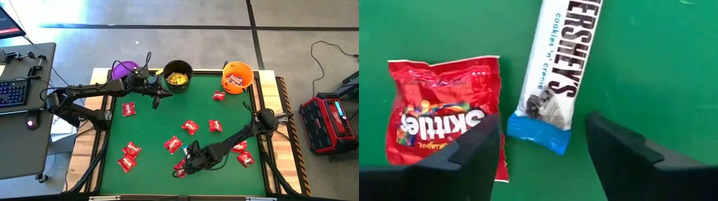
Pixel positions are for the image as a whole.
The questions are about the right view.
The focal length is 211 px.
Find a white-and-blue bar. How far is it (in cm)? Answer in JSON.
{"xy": [557, 60], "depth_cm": 9.9}
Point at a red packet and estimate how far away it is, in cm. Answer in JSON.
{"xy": [442, 119], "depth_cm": 11.8}
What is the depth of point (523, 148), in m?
0.12
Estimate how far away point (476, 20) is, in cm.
11.9
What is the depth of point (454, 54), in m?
0.12
